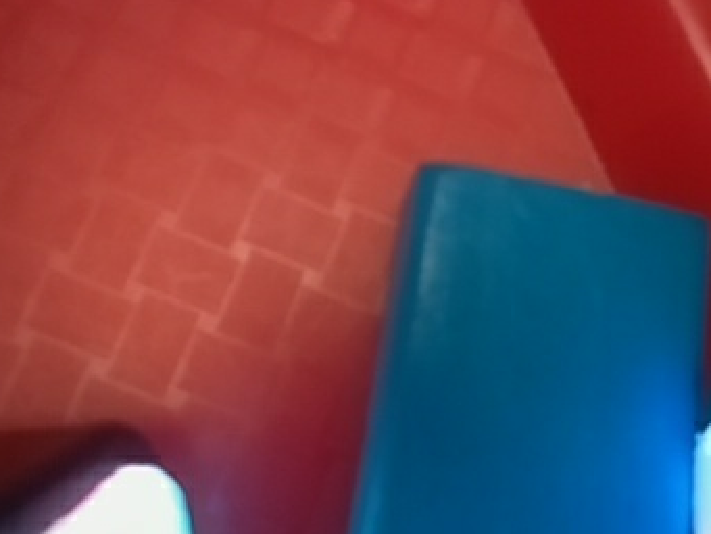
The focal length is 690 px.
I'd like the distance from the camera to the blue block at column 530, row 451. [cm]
7.0 cm.
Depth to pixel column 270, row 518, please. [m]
0.092 m.
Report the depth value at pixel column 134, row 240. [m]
0.096 m.
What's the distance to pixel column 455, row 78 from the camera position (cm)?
9.9 cm.
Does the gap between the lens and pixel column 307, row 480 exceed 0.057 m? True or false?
True.
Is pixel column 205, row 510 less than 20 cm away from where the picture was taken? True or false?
True.
